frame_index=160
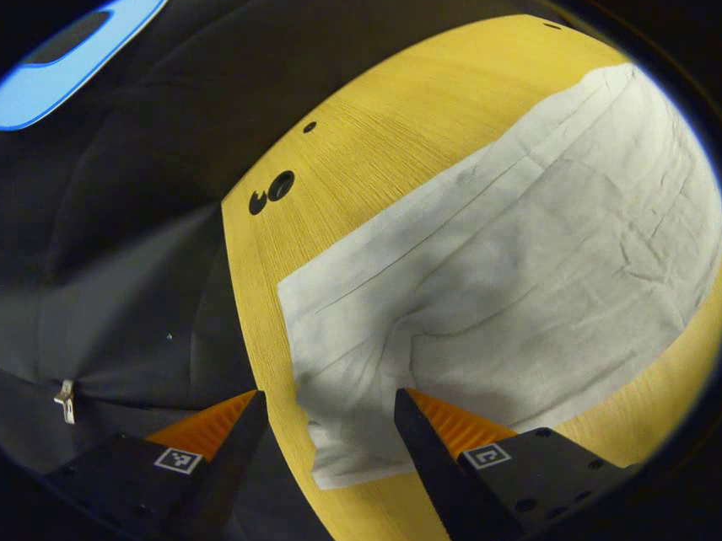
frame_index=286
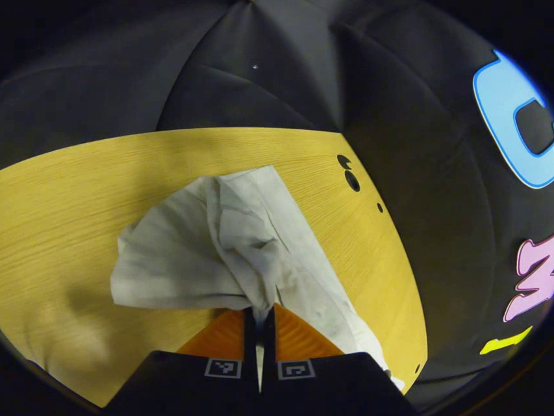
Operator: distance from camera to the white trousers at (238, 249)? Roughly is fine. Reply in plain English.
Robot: Depth: 16 centimeters.
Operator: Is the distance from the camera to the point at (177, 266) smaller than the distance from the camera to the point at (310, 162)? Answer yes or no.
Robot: yes
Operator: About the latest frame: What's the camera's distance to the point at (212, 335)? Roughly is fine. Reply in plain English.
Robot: About 8 centimeters.
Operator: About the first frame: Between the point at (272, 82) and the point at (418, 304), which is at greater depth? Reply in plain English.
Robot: The point at (272, 82) is further away.
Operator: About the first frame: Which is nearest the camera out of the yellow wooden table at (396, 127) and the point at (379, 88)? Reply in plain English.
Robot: The nearer one is the yellow wooden table at (396, 127).
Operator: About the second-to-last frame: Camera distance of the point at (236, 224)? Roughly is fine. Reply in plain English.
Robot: About 40 centimeters from the camera.
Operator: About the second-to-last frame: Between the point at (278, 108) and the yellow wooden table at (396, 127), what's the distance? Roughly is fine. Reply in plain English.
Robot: I'd say 22 centimeters.
